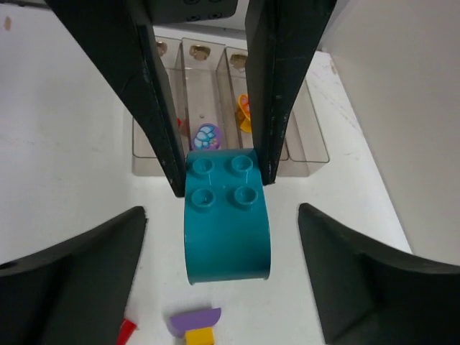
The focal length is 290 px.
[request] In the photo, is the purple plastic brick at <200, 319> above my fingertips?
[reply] No.
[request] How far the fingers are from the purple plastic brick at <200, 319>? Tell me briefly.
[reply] It's 24.3cm.
